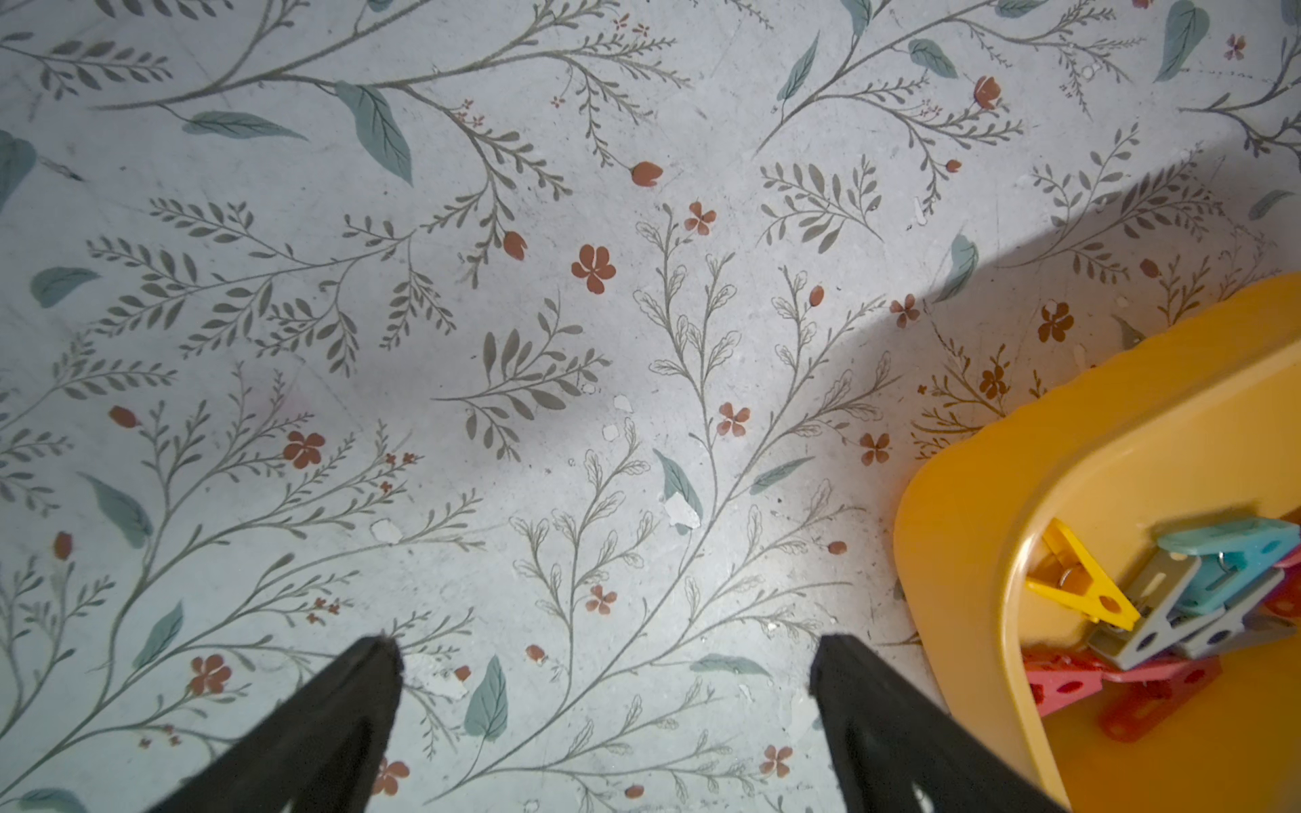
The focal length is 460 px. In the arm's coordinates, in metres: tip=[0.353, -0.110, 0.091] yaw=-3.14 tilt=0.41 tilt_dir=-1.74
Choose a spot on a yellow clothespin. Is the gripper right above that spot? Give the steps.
Yellow clothespin: at (1068, 580)
Where the gripper would land: (611, 523)
Offset right in the picture ≈ 0.183 m
Offset up in the picture ≈ -0.022 m
Picture right, in the arm's axes = (cos(yaw), sin(yaw)) = (cos(-3.14), sin(-3.14)) = (-1.000, -0.002)
Picture up, in the arm's axes = (-sin(yaw), cos(yaw)) = (0.002, -1.000)
Move = offset right * picture right + offset up * picture up = 0.183 * (-1.000, -0.002) + (-0.022) * (0.002, -1.000) = (-0.183, 0.022) m
Target = tip + move = (0.353, -0.110) + (-0.183, 0.022) = (0.170, -0.088) m
Length of the move = sqrt((-0.183)^2 + 0.022^2) = 0.184 m
Lined up (within 0.02 m)? 0.184 >= 0.02, so no
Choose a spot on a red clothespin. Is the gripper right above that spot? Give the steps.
Red clothespin: at (1154, 698)
Where the gripper would land: (611, 523)
Offset right in the picture ≈ 0.226 m
Offset up in the picture ≈ -0.072 m
Picture right, in the arm's axes = (cos(yaw), sin(yaw)) = (cos(-3.14), sin(-3.14)) = (-1.000, -0.002)
Picture up, in the arm's axes = (-sin(yaw), cos(yaw)) = (0.002, -1.000)
Move = offset right * picture right + offset up * picture up = 0.226 * (-1.000, -0.002) + (-0.072) * (0.002, -1.000) = (-0.226, 0.072) m
Target = tip + move = (0.353, -0.110) + (-0.226, 0.072) = (0.127, -0.038) m
Length of the move = sqrt((-0.226)^2 + 0.072^2) = 0.237 m
Lined up (within 0.02 m)? 0.237 >= 0.02, so no
